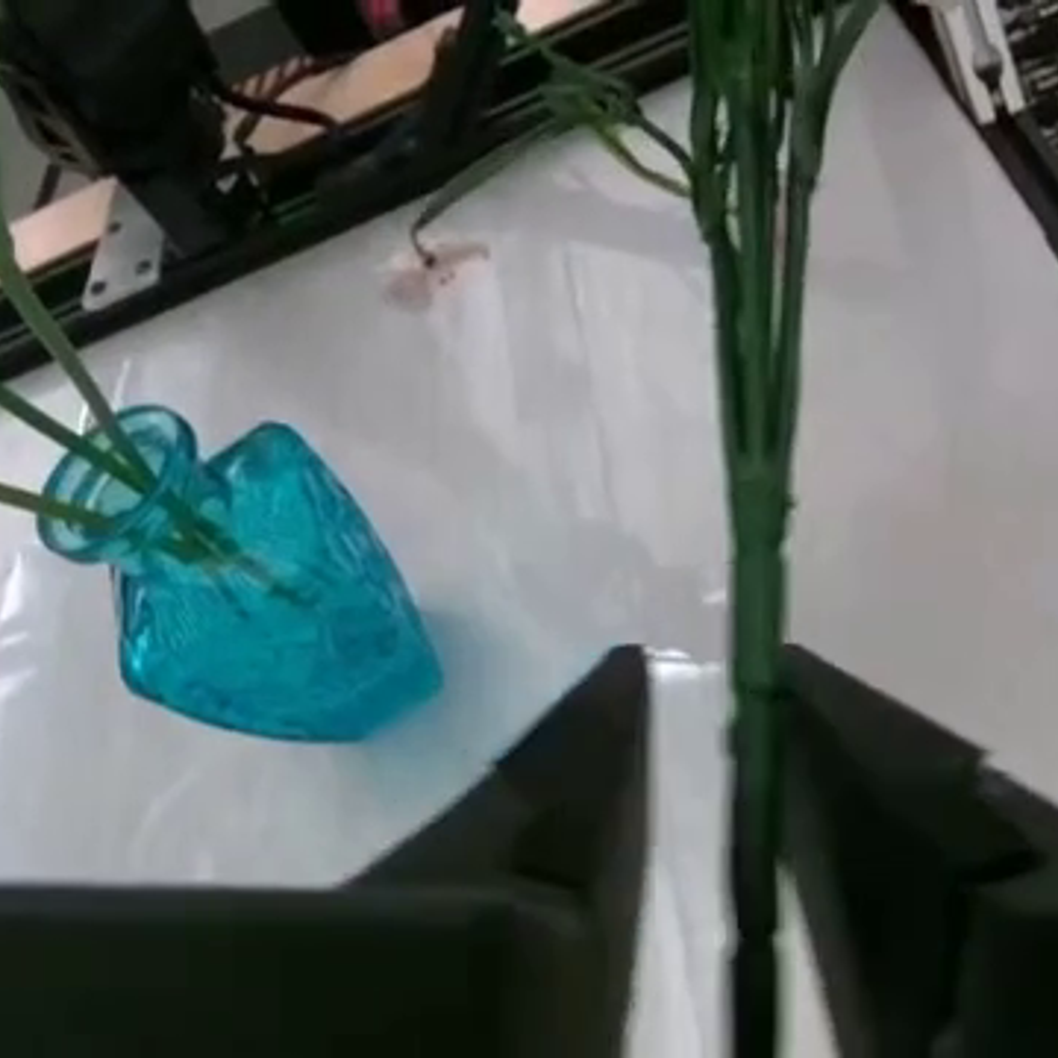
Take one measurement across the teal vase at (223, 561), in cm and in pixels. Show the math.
Physical span: about 11.3 cm
Endpoints: (134, 408), (327, 738)
Span in the image = sqrt((327 - 134)^2 + (738 - 408)^2) = 382 px
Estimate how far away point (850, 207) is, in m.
0.38
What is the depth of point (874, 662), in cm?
27.5
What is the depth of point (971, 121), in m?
0.38
